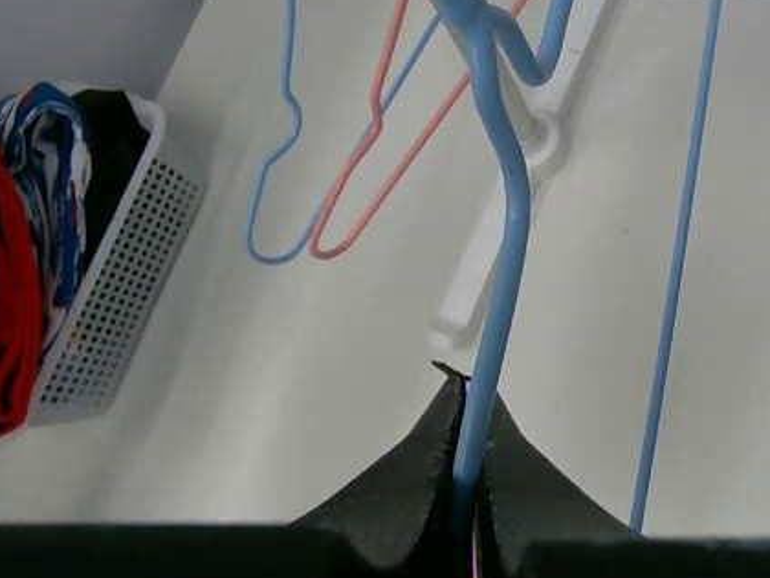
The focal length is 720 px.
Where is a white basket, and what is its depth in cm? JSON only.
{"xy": [85, 366], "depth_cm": 68.1}
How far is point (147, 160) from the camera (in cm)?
67.2
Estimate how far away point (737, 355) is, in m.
0.504
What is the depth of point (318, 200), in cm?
70.3
